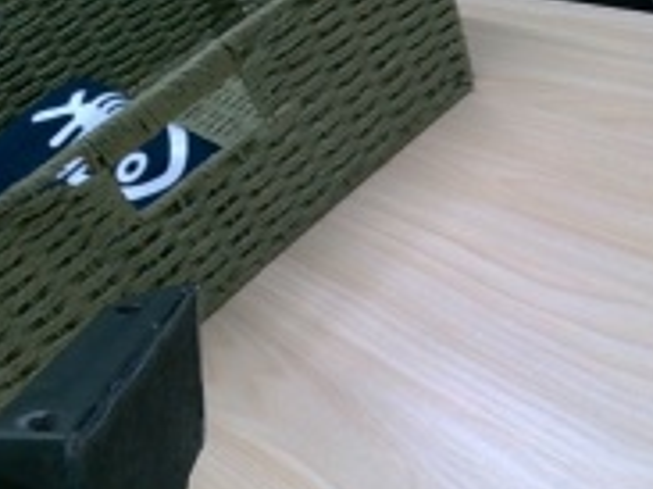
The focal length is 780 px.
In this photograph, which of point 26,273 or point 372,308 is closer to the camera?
point 26,273

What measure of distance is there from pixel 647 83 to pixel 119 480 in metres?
0.449

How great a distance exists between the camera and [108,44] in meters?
0.607

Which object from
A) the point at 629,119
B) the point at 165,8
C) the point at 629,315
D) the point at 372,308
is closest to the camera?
the point at 629,315

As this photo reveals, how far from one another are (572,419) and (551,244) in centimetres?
10.3

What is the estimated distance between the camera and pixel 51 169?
340 mm

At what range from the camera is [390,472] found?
0.316 metres

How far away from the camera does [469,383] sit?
336 millimetres

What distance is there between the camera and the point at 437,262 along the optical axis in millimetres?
397

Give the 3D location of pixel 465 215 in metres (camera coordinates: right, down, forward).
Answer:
(0.076, -0.015, 0.416)

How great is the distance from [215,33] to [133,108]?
0.329m

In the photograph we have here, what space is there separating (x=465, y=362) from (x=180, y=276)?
0.496 ft

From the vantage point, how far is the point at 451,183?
17.28 inches

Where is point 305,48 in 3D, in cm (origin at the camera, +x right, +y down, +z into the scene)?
(-1.0, -10.1, 40.8)

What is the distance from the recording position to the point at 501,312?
0.360m

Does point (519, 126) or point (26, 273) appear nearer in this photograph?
point (26, 273)

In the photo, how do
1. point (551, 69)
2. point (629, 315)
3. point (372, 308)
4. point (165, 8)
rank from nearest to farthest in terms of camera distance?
point (629, 315)
point (372, 308)
point (551, 69)
point (165, 8)

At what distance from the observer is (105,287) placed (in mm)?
374

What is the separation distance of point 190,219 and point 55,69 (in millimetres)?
260

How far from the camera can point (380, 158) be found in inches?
18.31

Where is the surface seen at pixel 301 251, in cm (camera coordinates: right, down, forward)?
(-1.3, 0.4, 43.6)

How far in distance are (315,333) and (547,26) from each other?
0.289 meters
